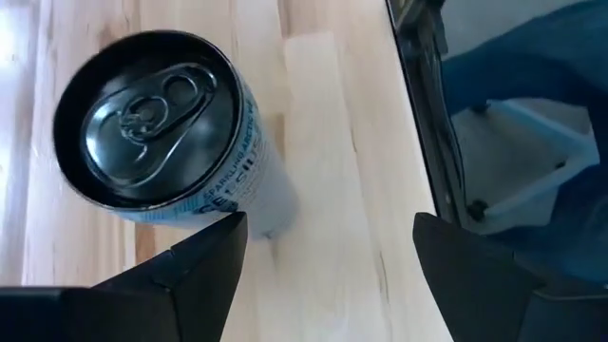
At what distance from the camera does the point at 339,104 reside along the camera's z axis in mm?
250

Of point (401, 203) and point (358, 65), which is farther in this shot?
point (358, 65)

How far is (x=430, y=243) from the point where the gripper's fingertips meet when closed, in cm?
3.2

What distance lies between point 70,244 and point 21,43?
0.193m

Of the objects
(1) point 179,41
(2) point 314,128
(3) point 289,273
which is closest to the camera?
(1) point 179,41

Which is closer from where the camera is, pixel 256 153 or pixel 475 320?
pixel 475 320

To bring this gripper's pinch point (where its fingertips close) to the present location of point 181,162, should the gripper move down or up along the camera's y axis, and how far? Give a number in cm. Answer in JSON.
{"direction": "up", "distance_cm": 2.2}

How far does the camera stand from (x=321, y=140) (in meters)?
0.244

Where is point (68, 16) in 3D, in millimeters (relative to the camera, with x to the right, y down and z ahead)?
(-218, -145, 280)

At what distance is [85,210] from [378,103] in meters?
0.248

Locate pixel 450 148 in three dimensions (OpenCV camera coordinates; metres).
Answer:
(0.112, -0.019, 0.236)

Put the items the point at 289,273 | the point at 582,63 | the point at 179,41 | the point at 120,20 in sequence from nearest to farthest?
1. the point at 179,41
2. the point at 289,273
3. the point at 120,20
4. the point at 582,63

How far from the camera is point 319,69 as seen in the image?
10.14 inches

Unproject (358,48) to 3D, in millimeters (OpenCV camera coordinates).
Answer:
(45, -106, 260)

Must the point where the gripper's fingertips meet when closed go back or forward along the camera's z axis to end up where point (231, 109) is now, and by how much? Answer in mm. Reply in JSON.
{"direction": "back", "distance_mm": 19}

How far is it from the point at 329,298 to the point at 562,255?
0.529 meters

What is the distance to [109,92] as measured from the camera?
0.094 meters

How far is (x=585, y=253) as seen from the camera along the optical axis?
0.492 metres

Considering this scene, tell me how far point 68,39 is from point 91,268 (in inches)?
8.07

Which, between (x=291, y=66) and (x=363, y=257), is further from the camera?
(x=291, y=66)

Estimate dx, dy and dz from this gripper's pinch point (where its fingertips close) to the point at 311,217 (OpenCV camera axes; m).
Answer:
(-0.006, 0.013, 0.121)

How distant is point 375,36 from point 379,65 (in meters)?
0.027

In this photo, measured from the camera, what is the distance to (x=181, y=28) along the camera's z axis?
272mm

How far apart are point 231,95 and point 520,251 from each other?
0.701 meters

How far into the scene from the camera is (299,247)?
226 mm

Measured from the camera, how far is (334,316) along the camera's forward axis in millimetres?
214

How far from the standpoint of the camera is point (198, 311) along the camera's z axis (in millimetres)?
70
